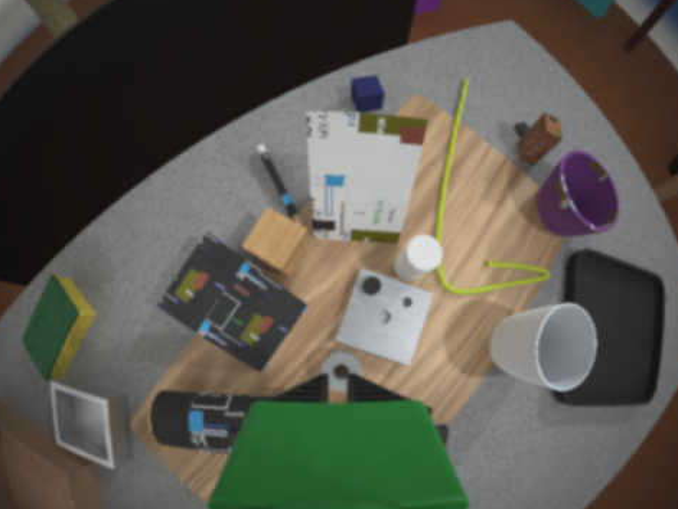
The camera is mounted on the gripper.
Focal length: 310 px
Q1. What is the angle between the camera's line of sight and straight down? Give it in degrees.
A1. about 13°

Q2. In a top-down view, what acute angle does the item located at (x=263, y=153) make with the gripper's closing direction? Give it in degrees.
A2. about 63°

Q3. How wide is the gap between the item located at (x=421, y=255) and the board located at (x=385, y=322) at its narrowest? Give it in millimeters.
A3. about 4mm

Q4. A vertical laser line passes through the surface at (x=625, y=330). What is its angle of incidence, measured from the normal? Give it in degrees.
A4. about 0°

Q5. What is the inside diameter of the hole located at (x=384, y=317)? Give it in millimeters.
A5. about 11mm

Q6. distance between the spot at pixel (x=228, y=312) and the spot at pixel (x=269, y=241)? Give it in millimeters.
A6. about 70mm

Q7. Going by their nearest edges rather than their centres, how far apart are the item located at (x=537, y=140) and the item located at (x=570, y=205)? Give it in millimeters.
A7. about 15mm

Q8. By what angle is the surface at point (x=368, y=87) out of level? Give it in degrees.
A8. about 1°

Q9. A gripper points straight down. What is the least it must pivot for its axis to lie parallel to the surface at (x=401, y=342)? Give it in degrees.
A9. about 90°

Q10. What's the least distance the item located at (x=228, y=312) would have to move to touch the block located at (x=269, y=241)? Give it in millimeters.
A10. about 7mm

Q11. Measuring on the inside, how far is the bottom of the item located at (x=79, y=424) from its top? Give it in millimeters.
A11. about 30mm

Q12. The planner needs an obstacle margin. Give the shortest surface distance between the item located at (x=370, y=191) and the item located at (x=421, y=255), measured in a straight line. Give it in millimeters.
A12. about 9mm

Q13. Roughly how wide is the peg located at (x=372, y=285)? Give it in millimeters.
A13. about 16mm

